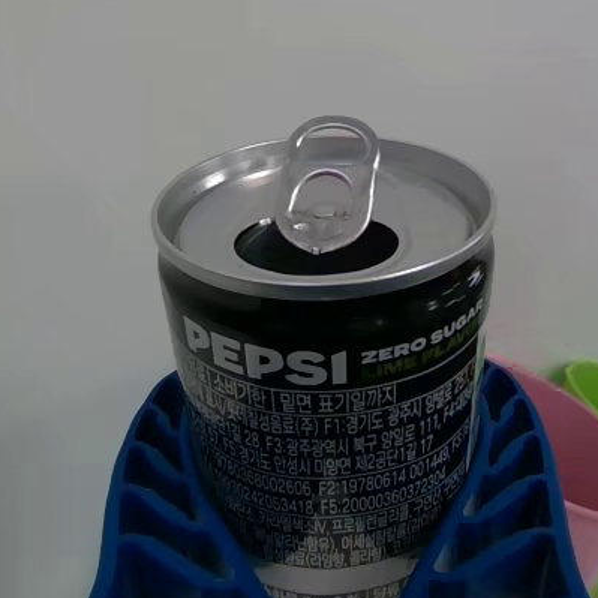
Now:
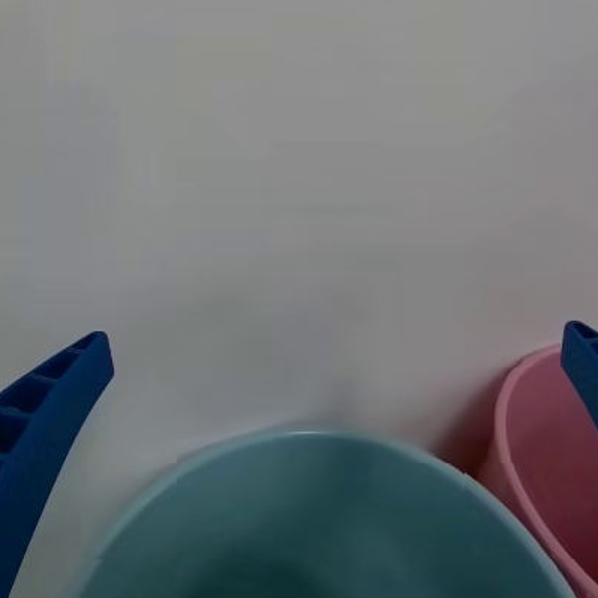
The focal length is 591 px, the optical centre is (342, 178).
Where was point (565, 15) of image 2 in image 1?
[502, 151]
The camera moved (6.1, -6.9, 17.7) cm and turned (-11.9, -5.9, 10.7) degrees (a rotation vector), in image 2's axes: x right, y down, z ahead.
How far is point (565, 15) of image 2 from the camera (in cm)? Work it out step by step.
Match in image 1: (502, 151)
Lens distortion: small
Corrected for the turn = (502, 151) rotated by (11.9, 5.9, -10.7) degrees = (556, -15)
Parallax in y = -15 − 15 = -30 px
Pixels from centre = -15 − 178 = -193 px
Depth = (focal length × move down − pixels from centre × move ahead) / parallax = (591 × (-6.9) − (-193) × 17.7) / (-30) = (-4077.9 − (-3416.1)) / (-30) = -661.8 / (-30) = 22.1 cm
